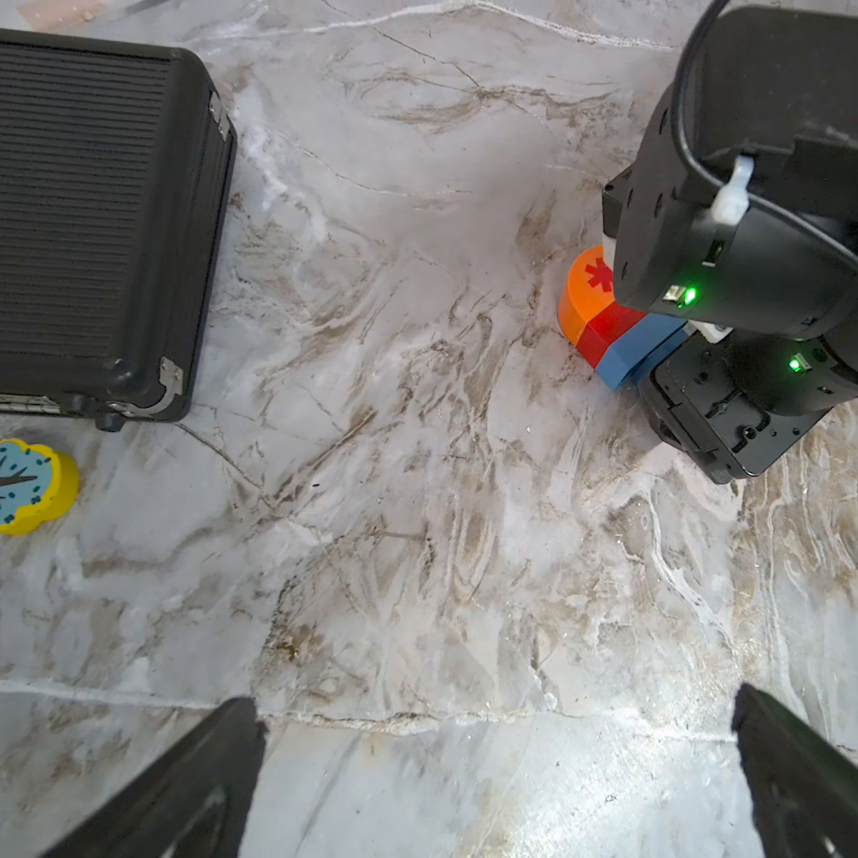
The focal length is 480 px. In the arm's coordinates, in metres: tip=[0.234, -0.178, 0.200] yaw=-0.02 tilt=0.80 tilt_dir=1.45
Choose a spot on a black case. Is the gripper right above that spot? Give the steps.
Black case: at (26, 162)
Going straight down, the gripper lands at: (461, 653)
Gap right in the picture: about -0.244 m
Gap up in the picture: about 0.238 m
Picture right, in the arm's axes = (cos(yaw), sin(yaw)) = (cos(-0.02), sin(-0.02)) = (1.000, -0.020)
Picture up, in the arm's axes = (-sin(yaw), cos(yaw)) = (0.020, 1.000)
Move = gap right * picture right + gap up * picture up = -0.244 * (1.000, -0.020) + 0.238 * (0.020, 1.000) = (-0.239, 0.243) m
New position = tip + move = (0.234, -0.178) + (-0.239, 0.243) = (-0.005, 0.065) m
Distance to move = sqrt((-0.239)^2 + 0.243^2) = 0.341 m
Lined up (within 0.02 m)? 0.341 >= 0.02, so no
